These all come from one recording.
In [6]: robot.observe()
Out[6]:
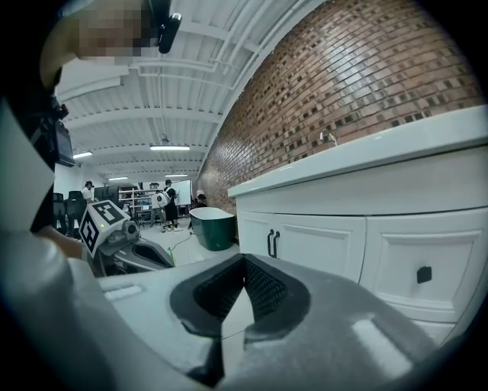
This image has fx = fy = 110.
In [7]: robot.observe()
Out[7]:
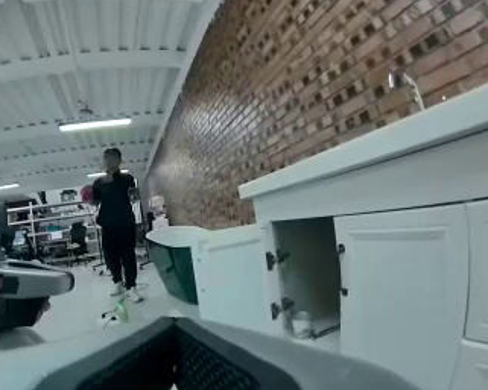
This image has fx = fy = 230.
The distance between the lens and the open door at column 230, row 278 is 28.1 inches.
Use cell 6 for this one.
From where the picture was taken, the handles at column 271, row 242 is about 16.9 inches away.
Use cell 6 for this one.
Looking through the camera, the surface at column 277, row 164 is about 39.7 inches away.
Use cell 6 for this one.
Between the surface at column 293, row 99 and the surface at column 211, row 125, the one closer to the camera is the surface at column 293, row 99.
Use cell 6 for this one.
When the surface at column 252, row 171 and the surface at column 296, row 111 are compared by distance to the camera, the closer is the surface at column 296, row 111.
